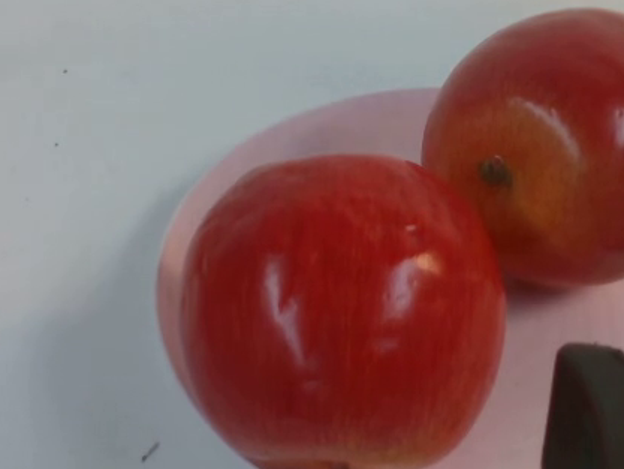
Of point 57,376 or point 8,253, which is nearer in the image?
point 57,376

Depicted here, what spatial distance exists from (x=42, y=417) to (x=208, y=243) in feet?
0.288

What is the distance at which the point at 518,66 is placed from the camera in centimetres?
24.4

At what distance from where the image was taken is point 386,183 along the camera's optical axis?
207mm

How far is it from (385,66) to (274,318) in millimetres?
216

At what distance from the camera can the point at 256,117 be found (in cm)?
36.3

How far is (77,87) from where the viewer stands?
37.9cm

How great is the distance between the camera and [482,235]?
217 millimetres

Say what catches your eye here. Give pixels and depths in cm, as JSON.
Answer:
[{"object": "apples", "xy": [343, 306], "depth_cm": 19.1}]

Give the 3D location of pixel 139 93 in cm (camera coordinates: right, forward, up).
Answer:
(-7.2, 37.6, 5.9)

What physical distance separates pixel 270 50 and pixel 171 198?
4.10 inches

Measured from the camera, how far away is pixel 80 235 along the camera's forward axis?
31.3 cm

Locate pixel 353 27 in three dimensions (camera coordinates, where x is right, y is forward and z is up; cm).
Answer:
(1.9, 41.1, 9.3)

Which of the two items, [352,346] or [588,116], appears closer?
[352,346]

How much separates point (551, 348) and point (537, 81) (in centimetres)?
8.3

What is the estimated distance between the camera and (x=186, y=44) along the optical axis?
40.2 cm

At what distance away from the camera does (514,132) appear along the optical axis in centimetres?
24.0

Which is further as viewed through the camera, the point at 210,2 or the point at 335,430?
the point at 210,2
